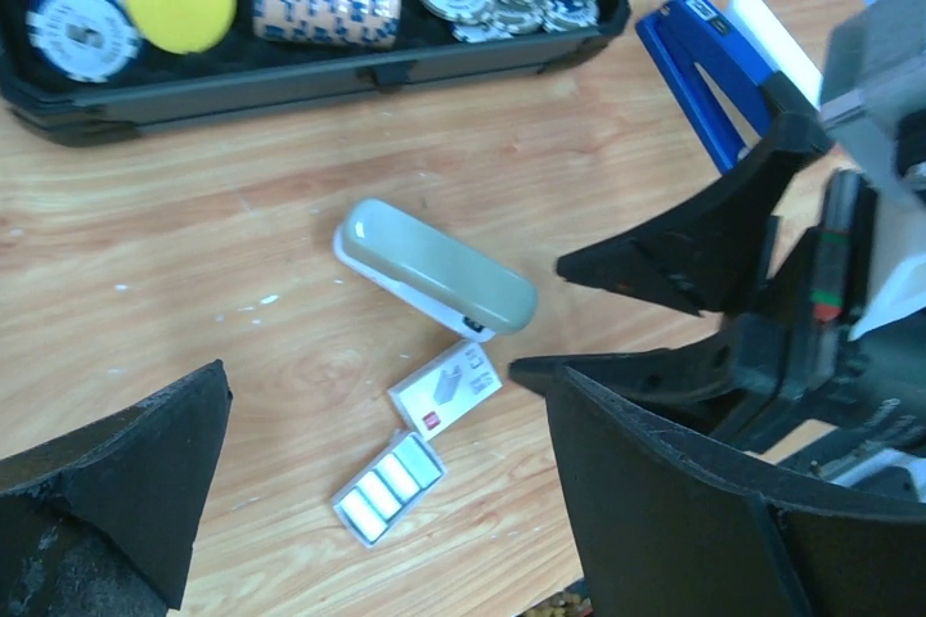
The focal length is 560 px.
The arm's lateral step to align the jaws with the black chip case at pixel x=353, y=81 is 20 mm to the left.
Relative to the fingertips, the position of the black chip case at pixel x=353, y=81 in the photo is higher.
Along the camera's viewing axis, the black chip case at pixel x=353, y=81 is 279 mm out.
